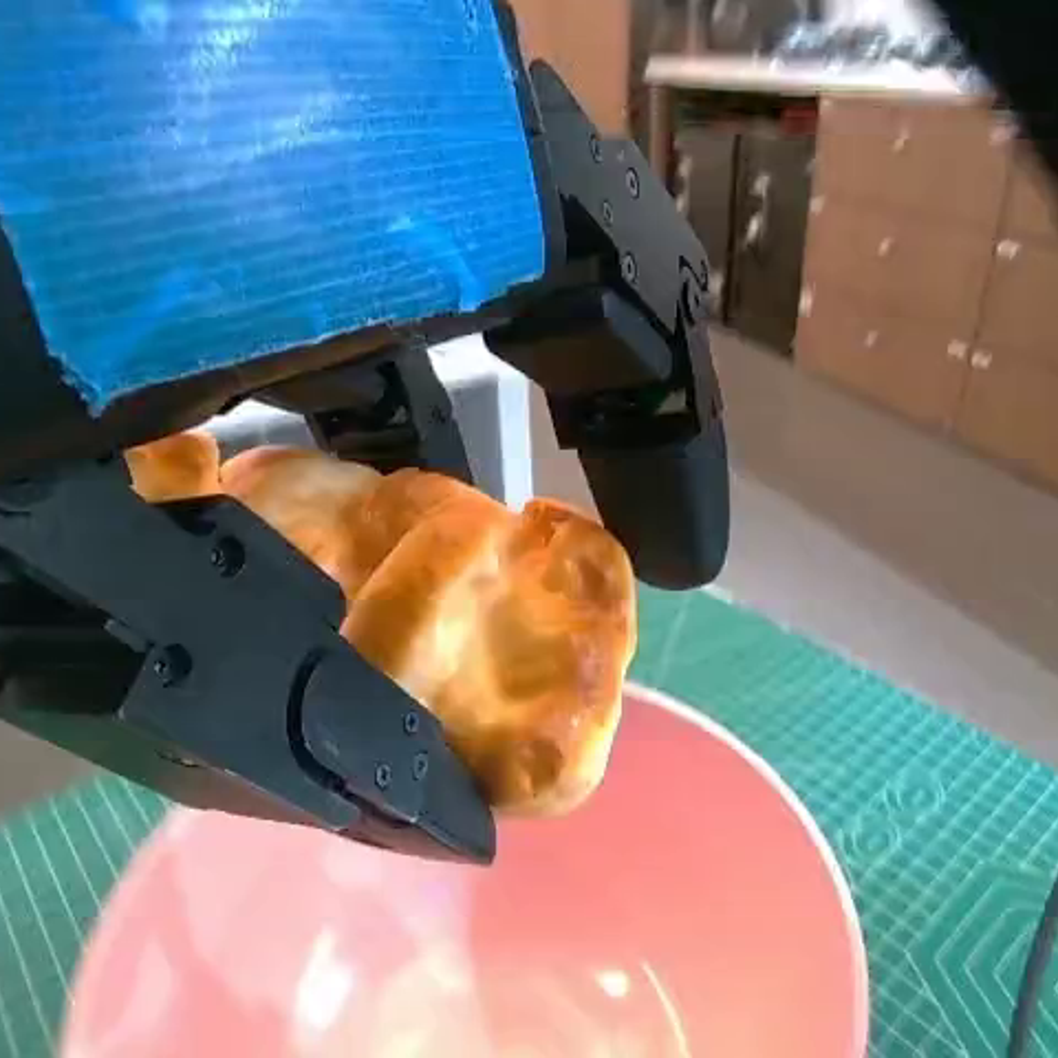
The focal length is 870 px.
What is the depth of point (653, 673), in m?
0.460
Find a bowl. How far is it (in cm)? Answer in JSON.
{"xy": [673, 920], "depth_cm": 28.7}
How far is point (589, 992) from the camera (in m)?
0.293
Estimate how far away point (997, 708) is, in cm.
147.9
